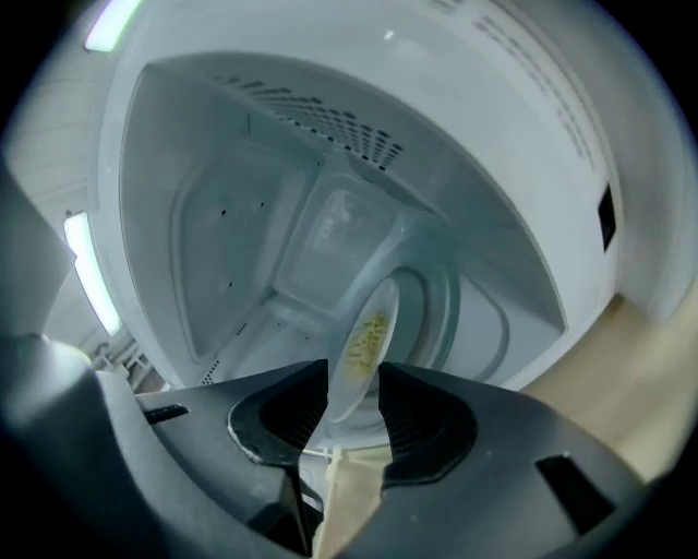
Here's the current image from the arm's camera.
Now find how far the spot at pixel (321, 297) is from the spot at pixel (250, 272). Report lengths in inches. Use a full sentence. Measured point to point, the spot at pixel (250, 272) and the spot at pixel (321, 297) are 6.4 inches apart.
Of the spot at pixel (325, 328) and the spot at pixel (316, 187), which is a longer way from the camera? Use a full sentence. For the spot at pixel (325, 328) versus the spot at pixel (316, 187), the deeper object is the spot at pixel (325, 328).
What's the range from the camera to the spot at pixel (321, 297), in inches? Use a full sentence. The picture puts the spot at pixel (321, 297) at a depth of 14.0 inches.
Tell me the distance from the viewpoint to the spot at pixel (260, 214). Report lengths in inches. Use a full sentence. From the lens, the spot at pixel (260, 214) is about 7.4 inches away.
Give me the depth of the spot at pixel (283, 351). Report lengths in inches. Use a full sentence. The distance from the camera to the spot at pixel (283, 351) is 10.6 inches.
What's the z-distance of the spot at pixel (250, 272) from the camera, in inches? Use a full sentence. The z-distance from the camera to the spot at pixel (250, 272) is 9.0 inches.
The spot at pixel (212, 320) — depth, in inches? Use a full sentence. In this image, the depth of the spot at pixel (212, 320) is roughly 6.6 inches.
Please estimate how far the spot at pixel (260, 214) lies from the spot at pixel (212, 320). Report lengths in inches. Use a full sentence. Between the spot at pixel (260, 214) and the spot at pixel (212, 320), the distance is 5.8 inches.
